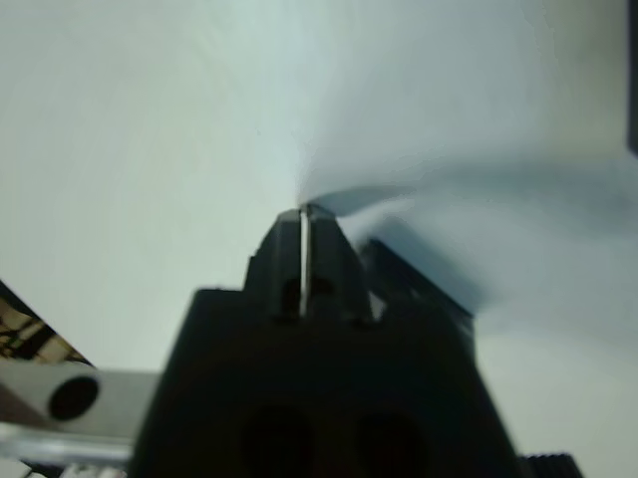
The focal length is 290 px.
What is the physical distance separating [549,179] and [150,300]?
26.2 cm

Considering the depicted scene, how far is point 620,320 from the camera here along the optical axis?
0.102 metres

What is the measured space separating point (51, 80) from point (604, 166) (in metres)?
0.213

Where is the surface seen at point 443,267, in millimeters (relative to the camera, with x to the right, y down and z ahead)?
(55, 11, 117)

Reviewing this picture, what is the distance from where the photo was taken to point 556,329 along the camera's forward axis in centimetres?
11.4

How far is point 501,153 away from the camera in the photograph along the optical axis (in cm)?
8.5

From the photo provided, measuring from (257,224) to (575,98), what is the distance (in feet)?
0.384

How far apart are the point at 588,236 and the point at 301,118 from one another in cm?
9.9

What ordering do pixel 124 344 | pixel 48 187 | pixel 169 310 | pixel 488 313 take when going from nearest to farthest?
pixel 488 313 < pixel 48 187 < pixel 169 310 < pixel 124 344

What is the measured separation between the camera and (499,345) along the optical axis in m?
0.132

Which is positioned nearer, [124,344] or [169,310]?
[169,310]

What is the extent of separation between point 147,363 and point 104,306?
116 millimetres

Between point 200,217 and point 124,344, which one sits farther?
point 124,344

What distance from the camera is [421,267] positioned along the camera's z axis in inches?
4.77

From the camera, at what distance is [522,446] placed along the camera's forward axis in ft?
0.589

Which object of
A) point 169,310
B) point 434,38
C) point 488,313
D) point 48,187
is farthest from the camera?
point 169,310

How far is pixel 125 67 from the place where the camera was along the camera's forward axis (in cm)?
11.4

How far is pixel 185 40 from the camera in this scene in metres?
0.099

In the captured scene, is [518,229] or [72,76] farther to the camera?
[72,76]

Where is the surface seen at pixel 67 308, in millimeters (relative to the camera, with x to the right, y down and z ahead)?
(-282, 80, 346)

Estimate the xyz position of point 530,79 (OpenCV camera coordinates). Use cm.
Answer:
(5.7, -4.1, 7.3)

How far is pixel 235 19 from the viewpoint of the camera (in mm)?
89

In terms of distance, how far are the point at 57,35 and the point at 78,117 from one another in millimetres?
35
